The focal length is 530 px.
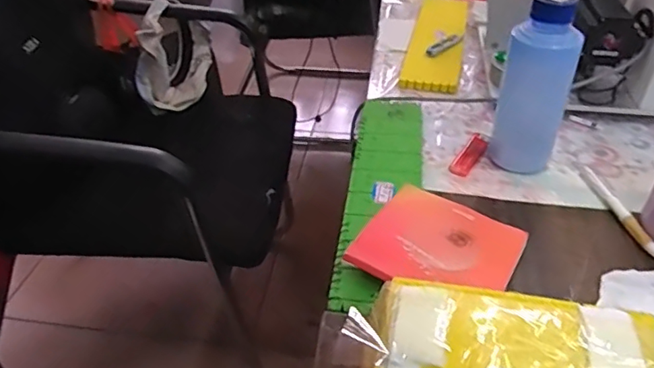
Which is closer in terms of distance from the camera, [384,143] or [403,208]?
[403,208]

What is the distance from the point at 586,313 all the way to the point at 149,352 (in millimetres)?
1022

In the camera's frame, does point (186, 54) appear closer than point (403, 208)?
No

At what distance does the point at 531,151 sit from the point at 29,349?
3.604ft

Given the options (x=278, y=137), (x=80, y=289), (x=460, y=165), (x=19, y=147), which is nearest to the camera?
(x=460, y=165)

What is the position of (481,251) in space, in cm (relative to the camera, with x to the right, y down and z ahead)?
(13.2, 5.8, 45.5)

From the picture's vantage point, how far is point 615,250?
486 mm

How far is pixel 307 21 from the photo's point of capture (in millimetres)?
1663

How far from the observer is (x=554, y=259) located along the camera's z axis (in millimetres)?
476

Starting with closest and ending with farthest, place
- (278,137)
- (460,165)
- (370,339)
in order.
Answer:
(370,339), (460,165), (278,137)

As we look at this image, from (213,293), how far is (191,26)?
580 mm

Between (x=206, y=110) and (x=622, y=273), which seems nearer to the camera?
(x=622, y=273)

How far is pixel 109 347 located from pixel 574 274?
1010 millimetres

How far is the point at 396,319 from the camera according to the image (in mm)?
298

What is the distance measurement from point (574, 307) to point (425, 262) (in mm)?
139

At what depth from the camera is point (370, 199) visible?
0.53 meters

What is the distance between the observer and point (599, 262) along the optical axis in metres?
0.47

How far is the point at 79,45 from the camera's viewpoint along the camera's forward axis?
37.45 inches

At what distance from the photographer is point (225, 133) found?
1.08 metres

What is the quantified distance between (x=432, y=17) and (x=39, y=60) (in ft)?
2.15

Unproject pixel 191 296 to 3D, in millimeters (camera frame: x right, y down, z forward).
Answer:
(-301, 251, 1187)

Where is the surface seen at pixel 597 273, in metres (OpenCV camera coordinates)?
(0.235, 0.078, 0.462)

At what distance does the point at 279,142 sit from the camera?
1.06 meters
